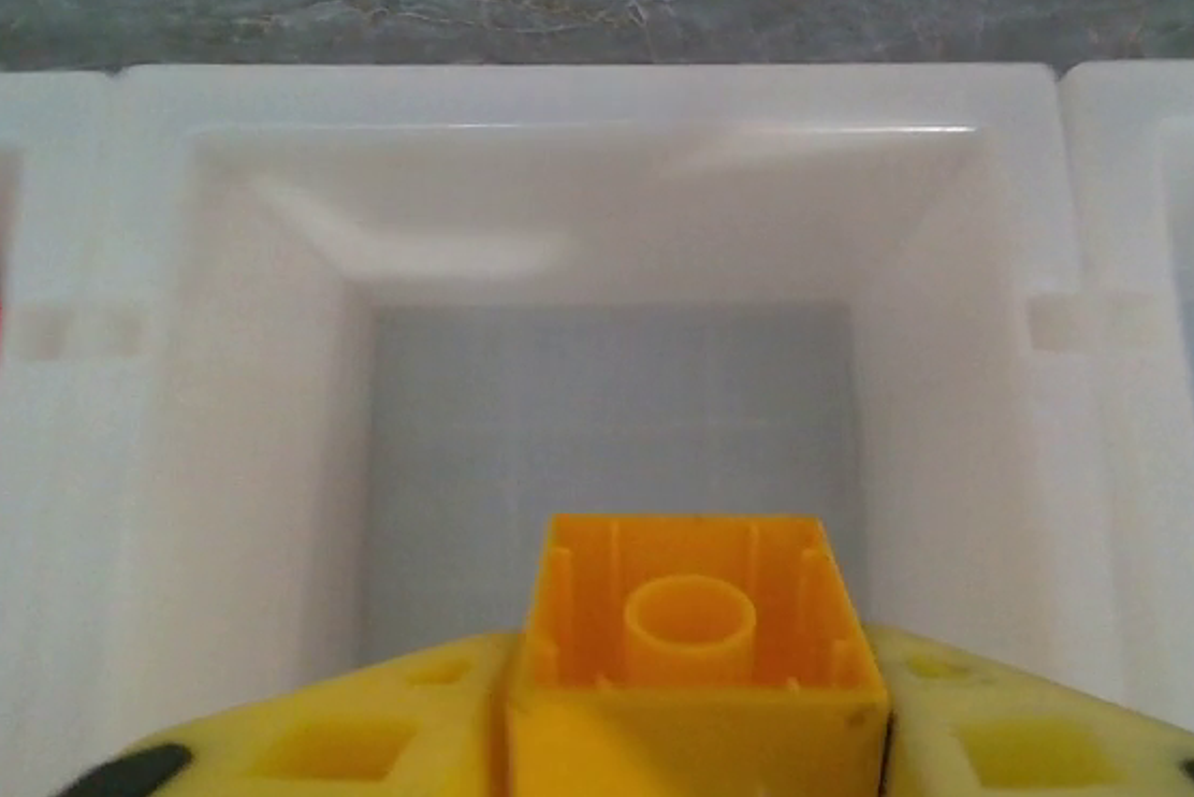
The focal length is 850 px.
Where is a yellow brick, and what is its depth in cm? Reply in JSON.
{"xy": [694, 619], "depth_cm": 8.7}
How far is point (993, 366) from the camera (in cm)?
11.6
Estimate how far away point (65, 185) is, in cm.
10.5
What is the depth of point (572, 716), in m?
0.07
